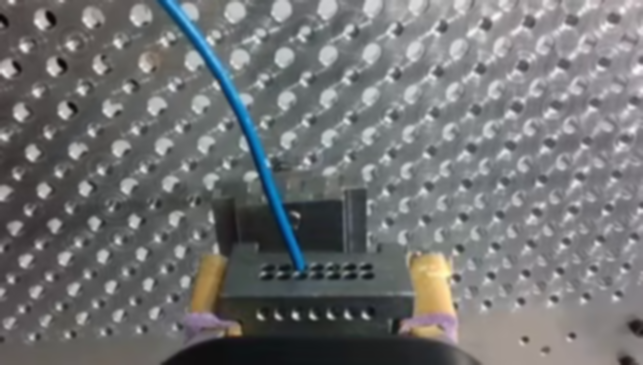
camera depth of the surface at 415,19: 24.2 centimetres.
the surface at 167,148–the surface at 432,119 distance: 12.8 centimetres.
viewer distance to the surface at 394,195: 28.0 centimetres.
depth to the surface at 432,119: 26.4 centimetres.
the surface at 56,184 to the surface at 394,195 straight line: 16.8 centimetres.
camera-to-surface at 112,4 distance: 22.9 centimetres.
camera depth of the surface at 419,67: 25.1 centimetres.
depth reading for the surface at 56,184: 26.3 centimetres.
